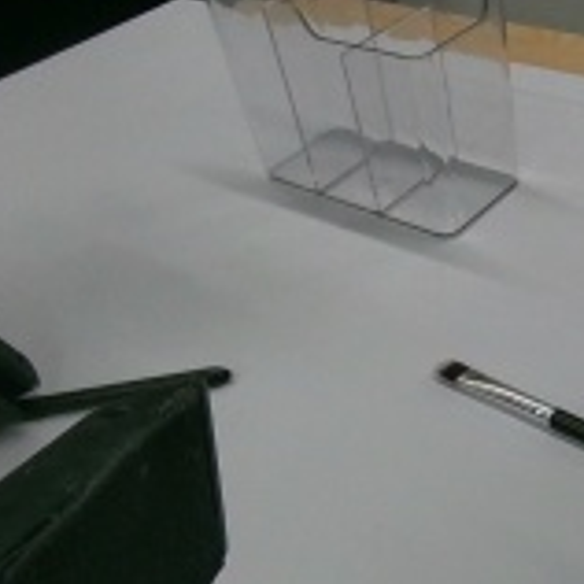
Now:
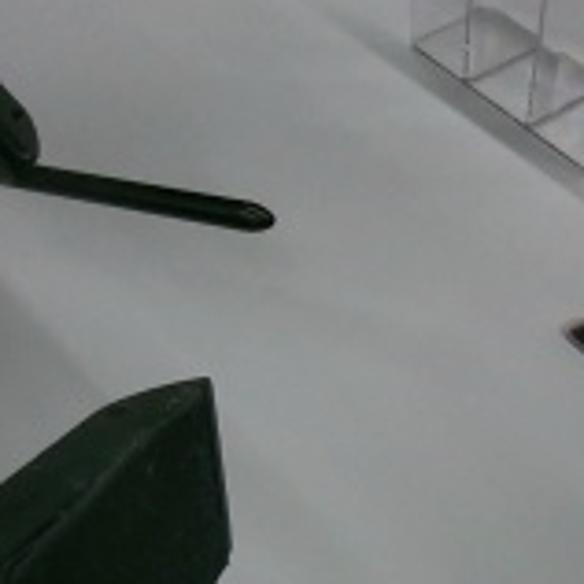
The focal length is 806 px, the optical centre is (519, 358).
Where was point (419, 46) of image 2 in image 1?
[275, 174]
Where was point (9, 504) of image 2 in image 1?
on the gripper
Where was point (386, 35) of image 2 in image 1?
[244, 173]
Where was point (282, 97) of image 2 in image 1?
[154, 248]
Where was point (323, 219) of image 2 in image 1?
[199, 339]
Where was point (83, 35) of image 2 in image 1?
out of view
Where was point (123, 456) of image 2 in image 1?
on the gripper
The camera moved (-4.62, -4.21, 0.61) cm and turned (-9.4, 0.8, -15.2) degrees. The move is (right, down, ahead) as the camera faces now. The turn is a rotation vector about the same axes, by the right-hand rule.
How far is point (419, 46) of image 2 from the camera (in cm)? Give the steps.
Same point in image 1: (275, 174)
Lens distortion: small
Without the rotation = (275, 174) rotated by (9.4, -0.8, 15.2) degrees = (326, -36)
Parallax in x = 326 - 419 = -93 px
Pixels from centre = 326 - 519 = -193 px
Depth = (focal length * move right - pixels from centre * move ahead) / parallax = (806 * (-4.62) - (-193) * 0.61) / (-93) = (-3723.72 - (-117.73)) / (-93) = -3605.99 / (-93) = 38.8 cm
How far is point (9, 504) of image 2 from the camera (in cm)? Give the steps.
Same point in image 1: it moves with the camera, so can't triangulate
Depth by eye: about 6.5 cm
